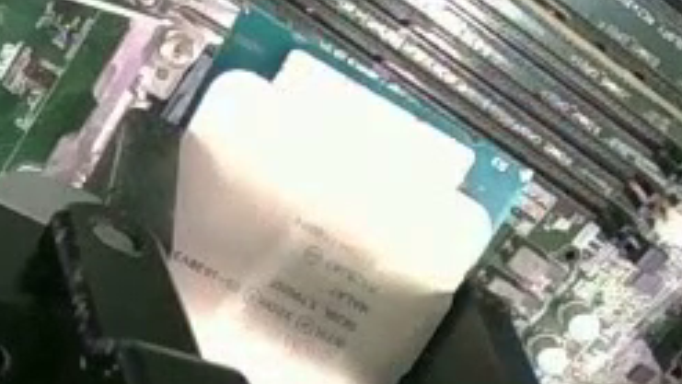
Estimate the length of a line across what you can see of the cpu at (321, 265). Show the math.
Actual span ≈ 4.0 cm
Edges: (177, 175), (429, 334)
Span in pixels = √((429 − 177)² + (334 − 175)²) = 298 px
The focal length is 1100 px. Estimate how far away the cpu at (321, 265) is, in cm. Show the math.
Depth = focal length × actual span ÷ span in pixels = 1100 × 4.0 ÷ 298 = 14.8 cm
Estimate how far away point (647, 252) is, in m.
0.264
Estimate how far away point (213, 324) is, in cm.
14.3
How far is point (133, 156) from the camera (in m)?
0.143
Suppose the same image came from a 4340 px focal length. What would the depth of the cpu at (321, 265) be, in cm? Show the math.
Depth = focal length × actual span ÷ span in pixels = 4340 × 4.0 ÷ 298 = 58.3 cm
